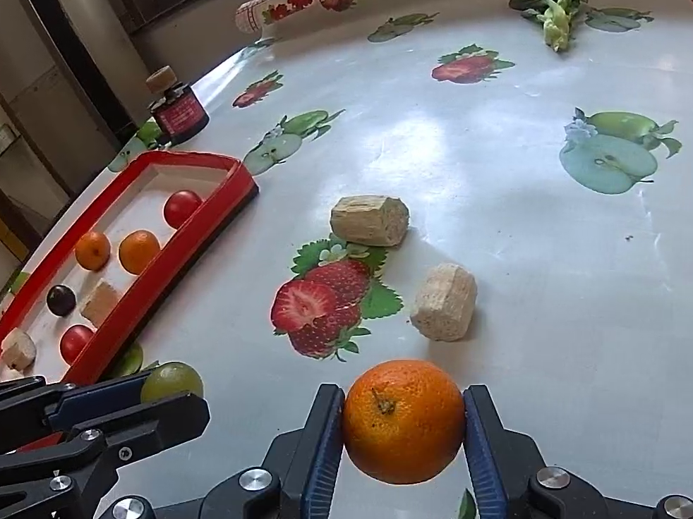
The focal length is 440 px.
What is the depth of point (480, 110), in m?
0.299
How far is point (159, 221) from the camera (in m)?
0.337
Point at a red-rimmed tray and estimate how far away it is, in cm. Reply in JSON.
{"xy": [128, 205], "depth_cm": 39.0}
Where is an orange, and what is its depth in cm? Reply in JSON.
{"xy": [402, 415], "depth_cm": 10.5}
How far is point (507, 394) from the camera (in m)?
0.166
